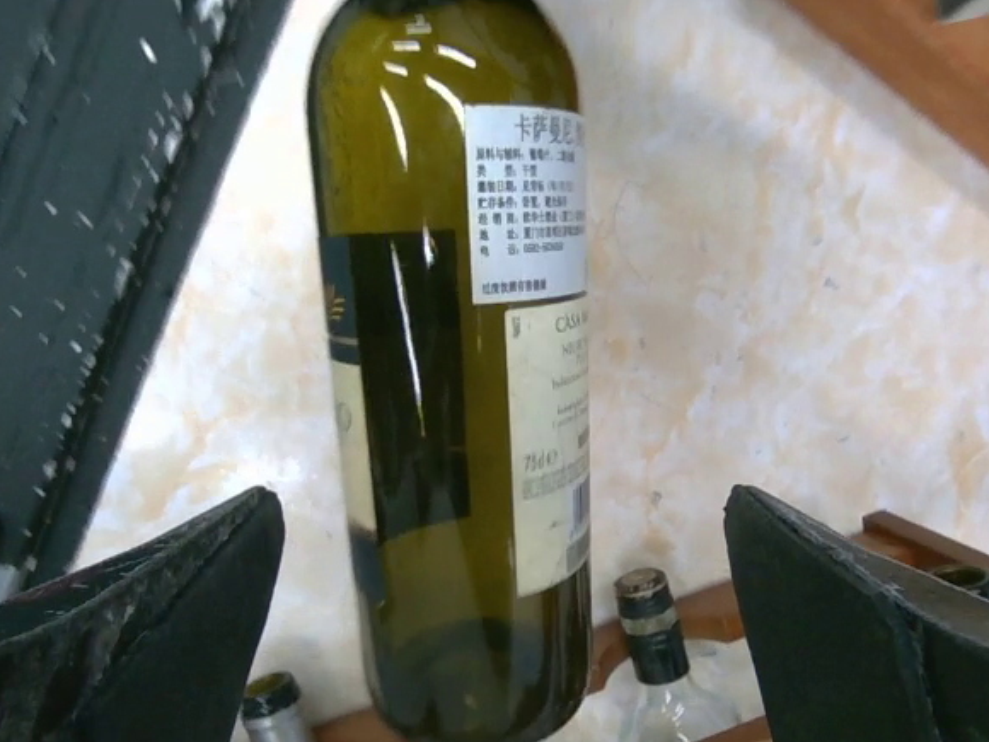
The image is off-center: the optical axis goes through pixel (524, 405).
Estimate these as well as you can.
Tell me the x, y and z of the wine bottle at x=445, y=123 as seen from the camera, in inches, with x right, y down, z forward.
[-0.7, -2.5, 6.6]
